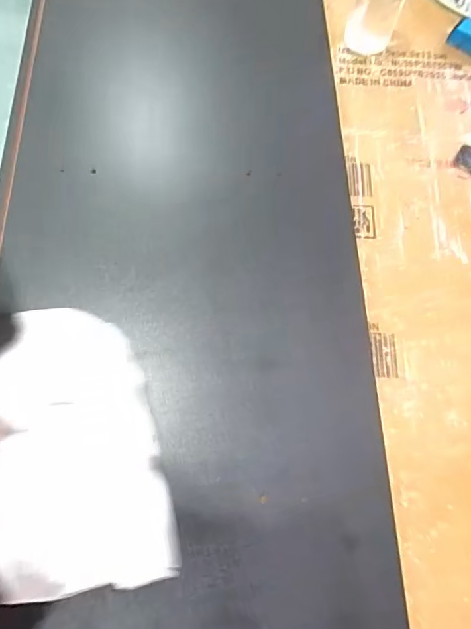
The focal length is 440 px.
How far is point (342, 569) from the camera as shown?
0.347 meters

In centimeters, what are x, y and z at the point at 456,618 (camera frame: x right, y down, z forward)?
(16.8, 23.2, 36.1)

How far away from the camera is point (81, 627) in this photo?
0.324 meters

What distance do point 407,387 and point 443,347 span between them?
54mm

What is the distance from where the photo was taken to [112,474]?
338 mm

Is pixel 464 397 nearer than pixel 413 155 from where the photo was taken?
Yes

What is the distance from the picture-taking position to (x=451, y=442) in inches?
15.66

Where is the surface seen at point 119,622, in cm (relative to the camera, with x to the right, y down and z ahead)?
(-8.5, 22.3, 32.8)

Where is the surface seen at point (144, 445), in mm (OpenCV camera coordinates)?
(-72, 102, 348)

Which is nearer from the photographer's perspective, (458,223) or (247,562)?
(247,562)

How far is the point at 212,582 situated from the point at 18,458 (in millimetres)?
172

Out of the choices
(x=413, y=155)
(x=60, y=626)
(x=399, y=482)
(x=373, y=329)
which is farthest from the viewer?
(x=413, y=155)

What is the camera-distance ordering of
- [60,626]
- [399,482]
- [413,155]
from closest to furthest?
[60,626] < [399,482] < [413,155]

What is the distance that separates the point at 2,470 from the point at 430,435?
13.58 inches

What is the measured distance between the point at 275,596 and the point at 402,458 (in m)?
0.151

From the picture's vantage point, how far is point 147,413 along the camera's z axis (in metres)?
0.355

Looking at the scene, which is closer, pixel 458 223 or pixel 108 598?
pixel 108 598

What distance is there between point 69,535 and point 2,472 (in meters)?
0.066

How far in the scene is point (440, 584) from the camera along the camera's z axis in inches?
14.48

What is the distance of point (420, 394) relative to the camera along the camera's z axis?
0.411 meters

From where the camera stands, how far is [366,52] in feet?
1.701

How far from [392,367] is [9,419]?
0.326m

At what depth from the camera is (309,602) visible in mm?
339
